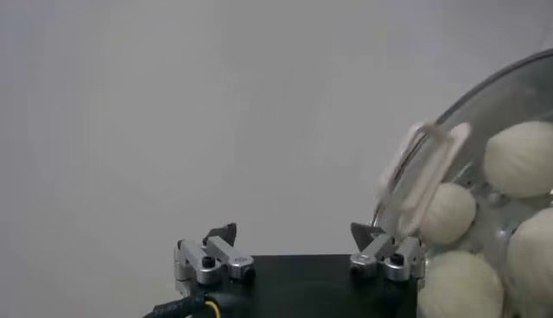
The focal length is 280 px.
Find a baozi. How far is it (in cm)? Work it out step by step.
Pixel: (522, 155)
Edges: (517, 124), (517, 197)
Apparent size = 197 - 124 = 73 px
Actual size ≈ 7.1 cm
Depth = focal length · actual size / apparent size = 280 · 7.1 / 73 = 27.2 cm
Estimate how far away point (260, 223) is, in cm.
59.5
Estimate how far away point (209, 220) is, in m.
0.592
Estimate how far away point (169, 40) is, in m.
0.604
